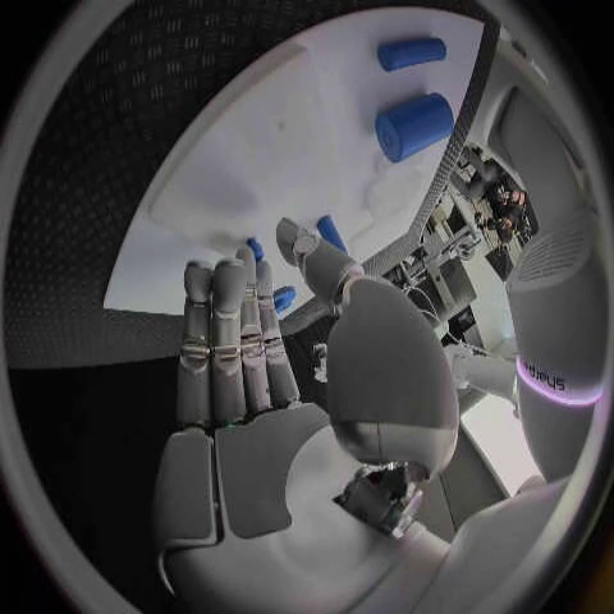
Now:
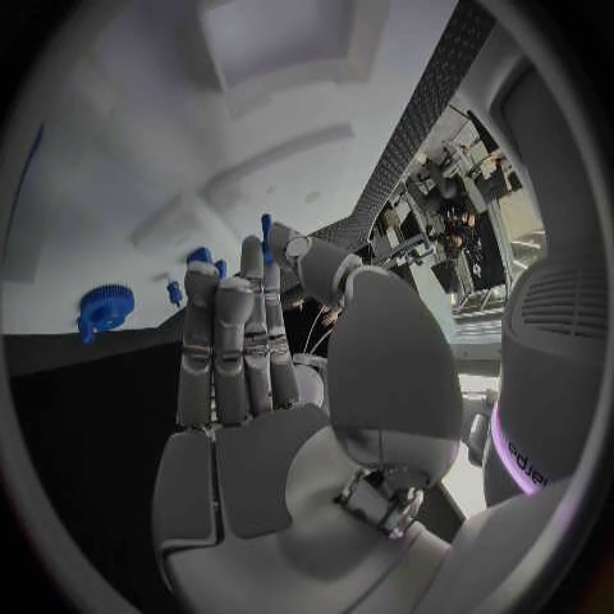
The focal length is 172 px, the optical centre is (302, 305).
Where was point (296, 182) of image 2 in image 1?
[384, 212]
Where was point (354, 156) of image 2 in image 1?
[414, 190]
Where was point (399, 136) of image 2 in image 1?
[439, 167]
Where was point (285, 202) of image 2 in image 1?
[376, 224]
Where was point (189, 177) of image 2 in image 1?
[339, 215]
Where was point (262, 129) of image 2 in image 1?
[375, 190]
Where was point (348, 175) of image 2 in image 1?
[410, 201]
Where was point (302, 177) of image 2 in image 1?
[387, 209]
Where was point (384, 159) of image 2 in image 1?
[430, 183]
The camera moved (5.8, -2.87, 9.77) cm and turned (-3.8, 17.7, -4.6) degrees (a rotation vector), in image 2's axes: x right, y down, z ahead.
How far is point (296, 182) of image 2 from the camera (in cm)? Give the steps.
Match in image 1: (384, 212)
Lens distortion: too large to triangulate
Depth by eye ≈ 12.6 cm
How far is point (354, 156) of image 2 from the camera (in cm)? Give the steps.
Match in image 1: (414, 190)
Lens distortion: too large to triangulate
Depth by eye ≈ 12.5 cm
